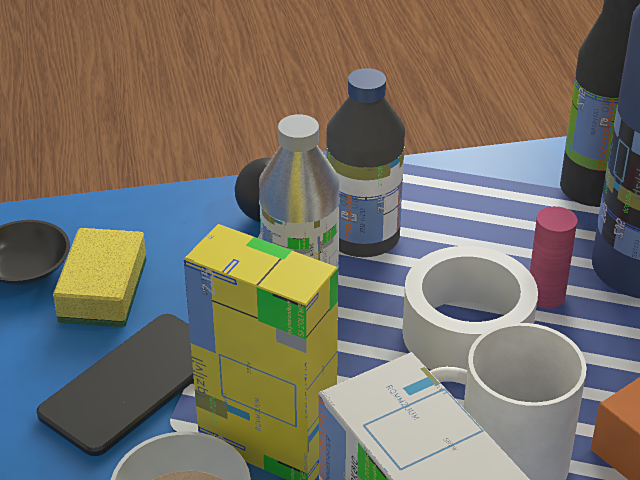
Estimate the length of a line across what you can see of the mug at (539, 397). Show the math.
Physical span: about 9.2 cm
Opposite edges: (481, 335), (574, 435)
Apparent span = sqrt((574 - 481)^2 + (435 - 335)^2) = 137 px
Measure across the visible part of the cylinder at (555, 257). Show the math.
Physical span: about 3.0 cm
Opposite edges: (532, 254), (570, 259)
Apparent span = sqrt((570 - 532)^2 + (259 - 254)^2) = 38 px
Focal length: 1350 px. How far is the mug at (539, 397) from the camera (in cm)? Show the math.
Distance from the camera = focal length * physical span / apparent span = 1350 * 9.2 / 137 = 90.7 cm
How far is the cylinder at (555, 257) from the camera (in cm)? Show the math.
Distance from the camera = focal length * physical span / apparent span = 1350 * 3.0 / 38 = 106.6 cm
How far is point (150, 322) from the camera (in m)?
1.065
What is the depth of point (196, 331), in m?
0.905
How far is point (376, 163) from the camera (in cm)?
107.7
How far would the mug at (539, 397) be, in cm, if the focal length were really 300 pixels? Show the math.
Distance from the camera = focal length * physical span / apparent span = 300 * 9.2 / 137 = 20.1 cm
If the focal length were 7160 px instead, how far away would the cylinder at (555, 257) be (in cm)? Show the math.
Distance from the camera = focal length * physical span / apparent span = 7160 * 3.0 / 38 = 565.3 cm
